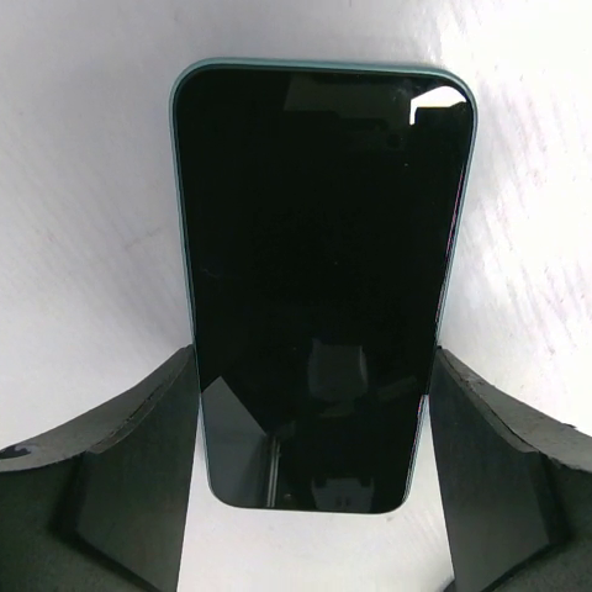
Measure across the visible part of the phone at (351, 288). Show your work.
Actual size ≈ 6.8 cm
Opposite edges: (189, 282), (443, 292)
Apparent size = √((443 − 189)² + (292 − 282)²) = 254 px
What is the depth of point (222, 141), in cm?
11.3
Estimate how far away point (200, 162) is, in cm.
11.5
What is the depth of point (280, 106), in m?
0.11
